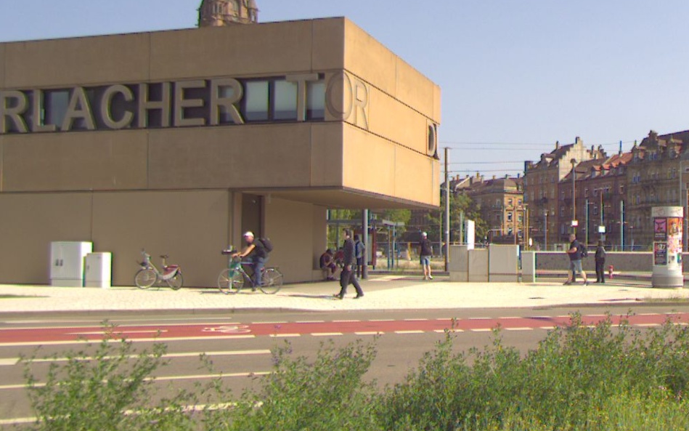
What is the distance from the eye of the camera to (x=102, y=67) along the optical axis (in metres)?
24.0

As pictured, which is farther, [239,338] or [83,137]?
[83,137]

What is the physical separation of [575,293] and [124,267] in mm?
13617

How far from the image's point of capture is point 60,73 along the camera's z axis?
81.1 feet

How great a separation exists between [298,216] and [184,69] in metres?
6.12

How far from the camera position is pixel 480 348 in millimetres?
9863

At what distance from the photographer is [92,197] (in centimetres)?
2404

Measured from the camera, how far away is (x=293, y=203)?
25.6m

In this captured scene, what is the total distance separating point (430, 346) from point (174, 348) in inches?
136

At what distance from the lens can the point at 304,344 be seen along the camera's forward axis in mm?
10130

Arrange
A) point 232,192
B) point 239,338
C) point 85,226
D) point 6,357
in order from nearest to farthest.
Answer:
point 6,357 → point 239,338 → point 232,192 → point 85,226

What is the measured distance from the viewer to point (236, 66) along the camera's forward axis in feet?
72.5

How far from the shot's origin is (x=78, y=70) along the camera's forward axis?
961 inches

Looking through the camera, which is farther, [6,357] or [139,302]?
[139,302]

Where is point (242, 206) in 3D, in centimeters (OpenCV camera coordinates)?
(-302, -28, 2311)

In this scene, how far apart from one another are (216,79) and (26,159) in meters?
7.06

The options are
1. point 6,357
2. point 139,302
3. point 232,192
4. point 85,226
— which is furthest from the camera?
point 85,226

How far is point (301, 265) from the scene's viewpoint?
1033 inches

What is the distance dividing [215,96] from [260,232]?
169 inches

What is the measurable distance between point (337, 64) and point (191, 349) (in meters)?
12.6

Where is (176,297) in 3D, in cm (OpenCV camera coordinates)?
(-375, 182, 1754)

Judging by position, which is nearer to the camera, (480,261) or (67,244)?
(67,244)

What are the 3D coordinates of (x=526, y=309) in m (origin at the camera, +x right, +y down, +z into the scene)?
(3.89, 1.95, 14.96)
